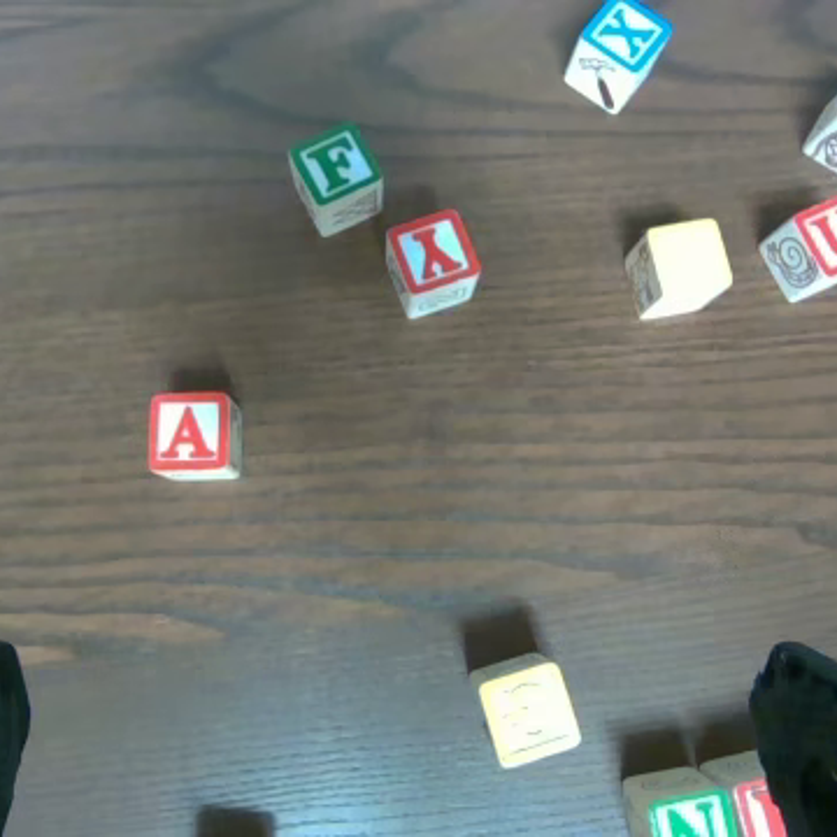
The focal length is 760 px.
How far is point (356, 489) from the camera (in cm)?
31.5
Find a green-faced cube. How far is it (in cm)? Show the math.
Pixel: (335, 166)
Endpoints: (319, 138), (358, 222)
Size in the image = sqrt((358 - 319)^2 + (222 - 138)^2) = 93 px
Physical size: about 3.8 cm
Depth = focal length * physical size / size in the image = 760 * 3.8 / 93 = 31.1 cm
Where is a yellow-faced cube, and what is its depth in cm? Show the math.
Pixel: (521, 684)
Endpoints: (511, 661), (543, 756)
Size in the image = sqrt((543 - 511)^2 + (756 - 661)^2) = 100 px
Physical size: about 3.4 cm
Depth = focal length * physical size / size in the image = 760 * 3.4 / 100 = 25.8 cm
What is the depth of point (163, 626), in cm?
30.4
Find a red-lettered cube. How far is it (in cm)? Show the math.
Pixel: (196, 438)
Endpoints: (149, 437), (240, 437)
Size in the image = 240 - 149 = 91 px
Physical size: about 3.4 cm
Depth = focal length * physical size / size in the image = 760 * 3.4 / 91 = 28.4 cm
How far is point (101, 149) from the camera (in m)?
0.341
